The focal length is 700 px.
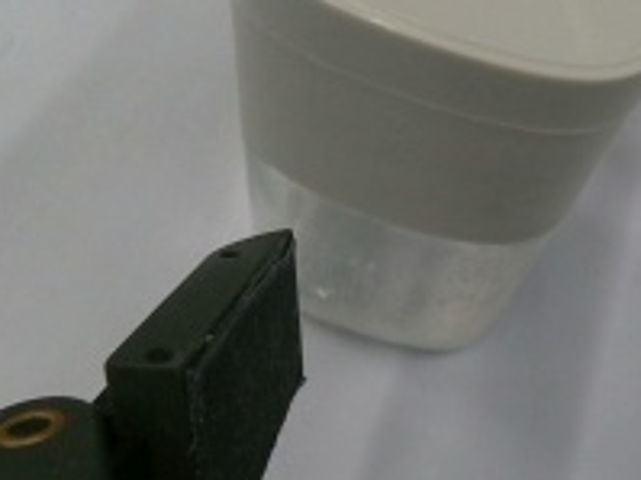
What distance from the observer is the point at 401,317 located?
0.572ft

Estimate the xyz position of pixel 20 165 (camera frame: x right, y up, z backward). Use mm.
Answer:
(-83, 21, -219)

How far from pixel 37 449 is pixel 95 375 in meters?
0.121

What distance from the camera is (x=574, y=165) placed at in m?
0.115

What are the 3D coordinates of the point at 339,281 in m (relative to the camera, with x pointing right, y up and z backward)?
(0.005, -0.010, -0.167)

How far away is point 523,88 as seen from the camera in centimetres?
9.9

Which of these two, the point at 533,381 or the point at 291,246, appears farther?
the point at 533,381

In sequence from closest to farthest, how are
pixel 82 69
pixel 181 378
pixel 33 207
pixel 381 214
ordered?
pixel 181 378 < pixel 381 214 < pixel 33 207 < pixel 82 69

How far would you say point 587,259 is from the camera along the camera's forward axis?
20.7cm

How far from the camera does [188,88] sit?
23.5 cm

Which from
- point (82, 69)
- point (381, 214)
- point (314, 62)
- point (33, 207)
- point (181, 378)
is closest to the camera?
point (181, 378)

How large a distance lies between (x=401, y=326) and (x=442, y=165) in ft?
0.245

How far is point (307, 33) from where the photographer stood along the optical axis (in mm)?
105

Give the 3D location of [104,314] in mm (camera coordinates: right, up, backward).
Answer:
(-55, -20, -197)

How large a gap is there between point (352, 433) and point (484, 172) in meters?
0.093

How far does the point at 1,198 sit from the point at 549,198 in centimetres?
15.7

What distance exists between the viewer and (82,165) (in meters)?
0.219

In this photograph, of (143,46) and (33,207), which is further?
(143,46)

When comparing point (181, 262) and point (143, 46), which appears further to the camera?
point (143, 46)

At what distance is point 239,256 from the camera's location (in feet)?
0.326

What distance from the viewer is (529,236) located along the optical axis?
0.435ft

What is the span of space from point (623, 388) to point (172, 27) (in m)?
0.184

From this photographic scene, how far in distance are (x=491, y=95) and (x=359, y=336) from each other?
105mm
